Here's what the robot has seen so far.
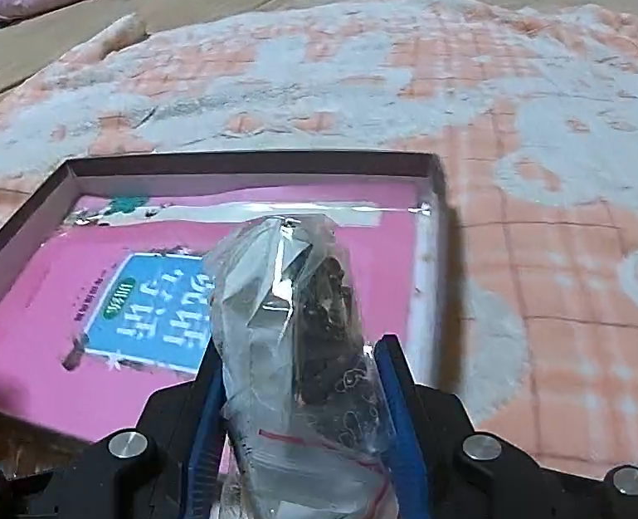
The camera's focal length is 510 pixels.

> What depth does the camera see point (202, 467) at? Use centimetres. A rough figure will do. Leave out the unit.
8
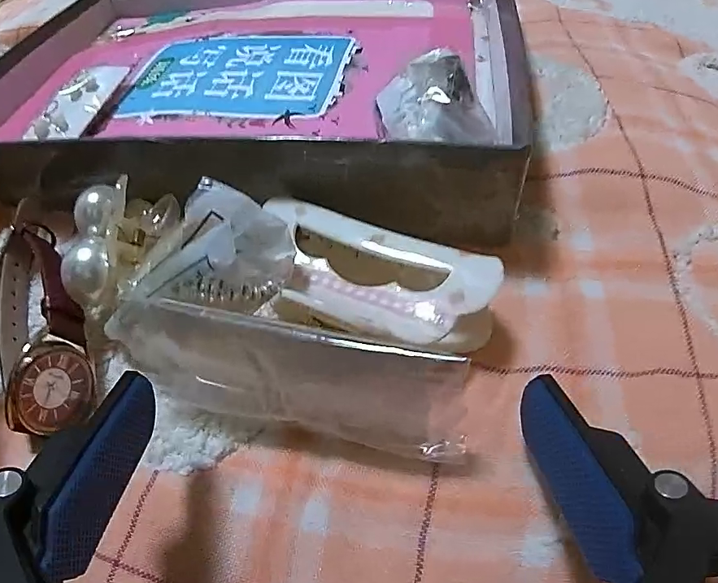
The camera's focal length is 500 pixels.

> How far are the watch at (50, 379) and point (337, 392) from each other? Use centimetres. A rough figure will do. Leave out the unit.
9
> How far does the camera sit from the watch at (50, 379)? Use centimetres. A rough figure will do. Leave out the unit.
13
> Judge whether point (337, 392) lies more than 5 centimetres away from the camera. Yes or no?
yes
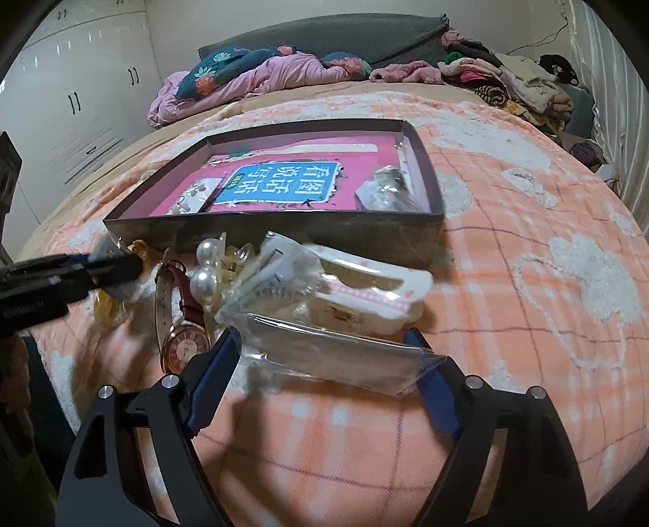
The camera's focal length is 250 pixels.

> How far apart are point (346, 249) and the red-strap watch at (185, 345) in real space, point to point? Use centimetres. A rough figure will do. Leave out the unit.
11
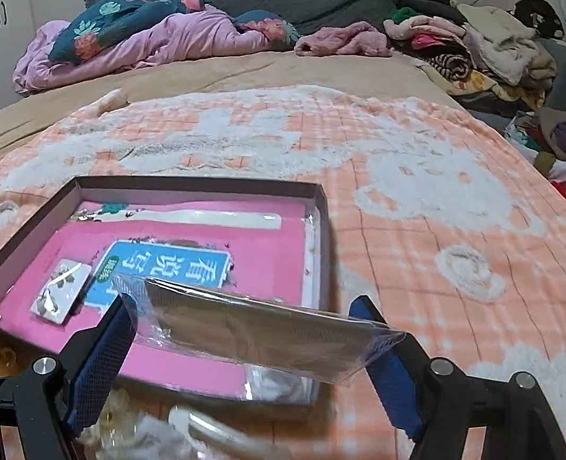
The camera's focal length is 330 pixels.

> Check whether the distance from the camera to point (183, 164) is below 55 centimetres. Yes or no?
yes
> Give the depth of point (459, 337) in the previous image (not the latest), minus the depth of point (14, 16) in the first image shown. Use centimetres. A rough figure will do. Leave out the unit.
-120
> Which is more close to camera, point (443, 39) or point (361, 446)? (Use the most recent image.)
point (361, 446)
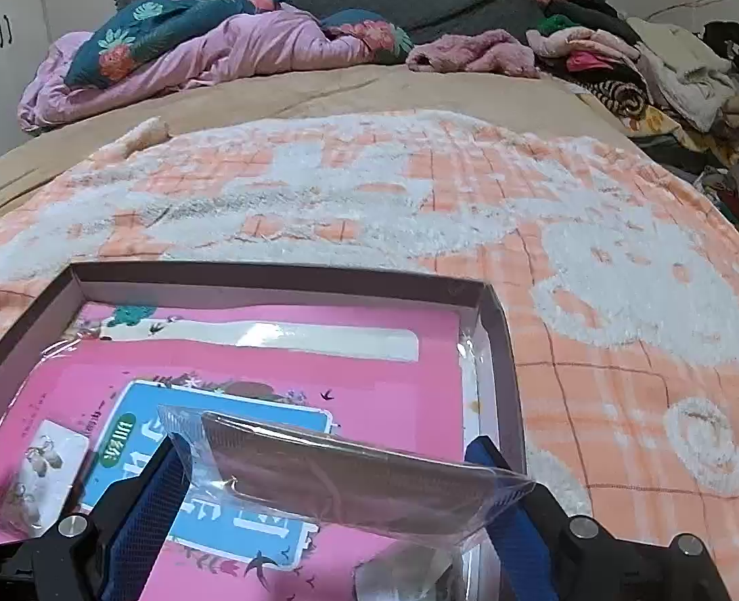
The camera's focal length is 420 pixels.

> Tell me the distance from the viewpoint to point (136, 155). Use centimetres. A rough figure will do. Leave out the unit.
59
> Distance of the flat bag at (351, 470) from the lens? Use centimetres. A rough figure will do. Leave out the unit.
9
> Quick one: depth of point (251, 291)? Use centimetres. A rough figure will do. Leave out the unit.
26
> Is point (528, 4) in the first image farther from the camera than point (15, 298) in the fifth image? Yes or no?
yes
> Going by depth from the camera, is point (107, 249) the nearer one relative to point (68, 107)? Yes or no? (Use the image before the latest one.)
yes
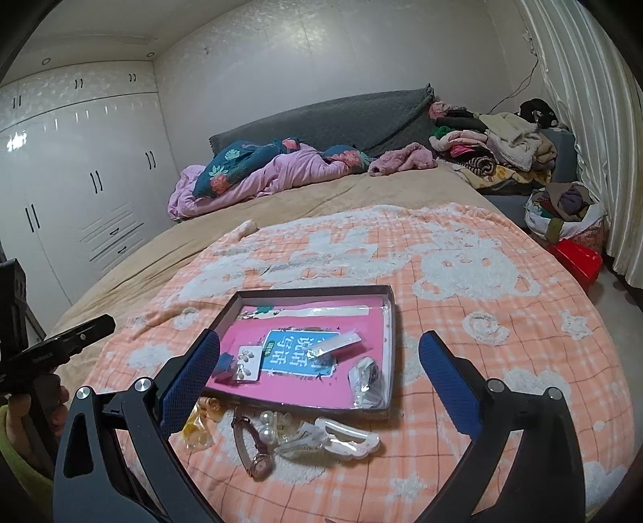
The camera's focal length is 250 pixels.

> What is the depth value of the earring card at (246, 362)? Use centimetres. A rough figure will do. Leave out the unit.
34
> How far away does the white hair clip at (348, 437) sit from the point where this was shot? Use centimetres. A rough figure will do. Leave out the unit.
21
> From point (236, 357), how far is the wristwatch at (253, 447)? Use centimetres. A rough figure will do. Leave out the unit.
14
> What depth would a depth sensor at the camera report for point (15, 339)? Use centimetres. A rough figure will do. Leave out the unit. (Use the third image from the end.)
16
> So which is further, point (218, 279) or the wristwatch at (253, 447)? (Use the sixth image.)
point (218, 279)
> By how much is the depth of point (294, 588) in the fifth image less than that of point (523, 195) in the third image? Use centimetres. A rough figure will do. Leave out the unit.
5
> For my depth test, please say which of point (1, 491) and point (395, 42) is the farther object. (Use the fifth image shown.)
point (395, 42)
